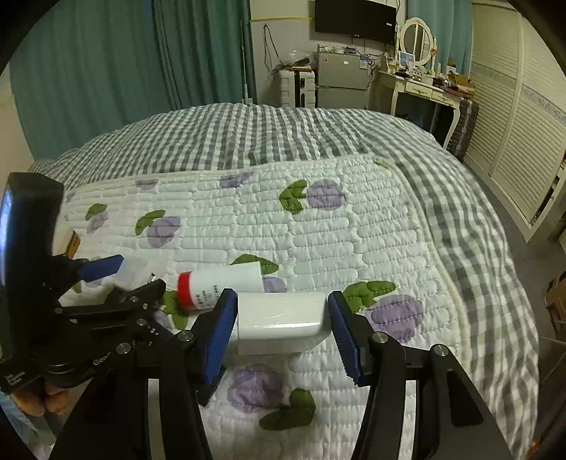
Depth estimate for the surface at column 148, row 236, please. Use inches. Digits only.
9.1
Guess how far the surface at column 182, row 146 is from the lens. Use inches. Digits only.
12.2
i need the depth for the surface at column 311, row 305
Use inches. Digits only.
4.4
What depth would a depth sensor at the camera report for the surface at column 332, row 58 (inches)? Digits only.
46.5
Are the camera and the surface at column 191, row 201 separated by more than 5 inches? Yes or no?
yes
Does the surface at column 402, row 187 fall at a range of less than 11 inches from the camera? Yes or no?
yes
